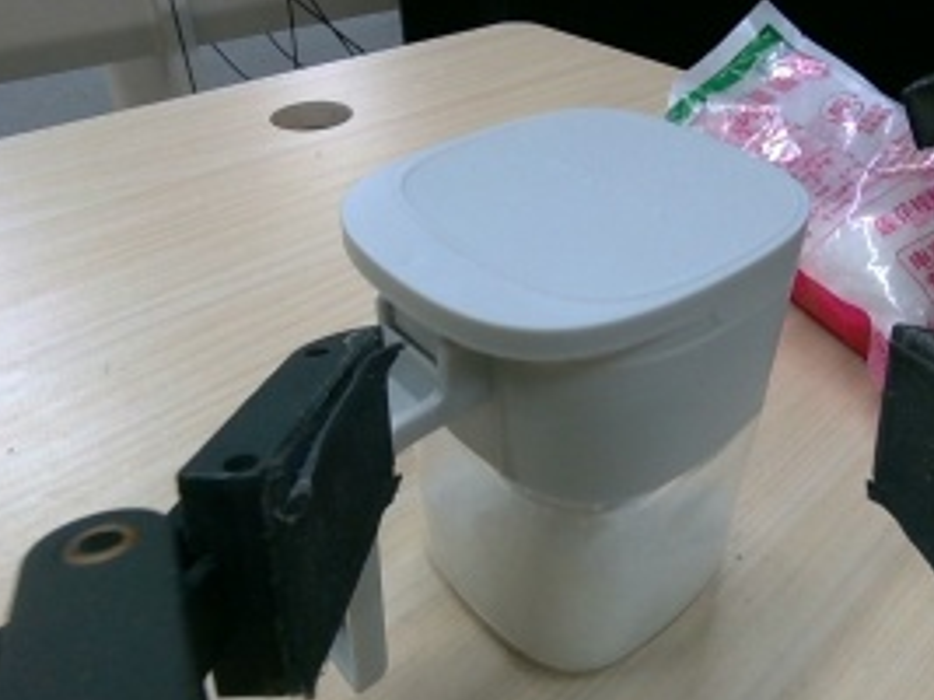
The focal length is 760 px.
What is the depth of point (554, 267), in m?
0.13
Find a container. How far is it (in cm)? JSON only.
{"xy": [585, 358], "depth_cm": 12.5}
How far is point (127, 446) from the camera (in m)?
0.24
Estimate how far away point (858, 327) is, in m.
0.28
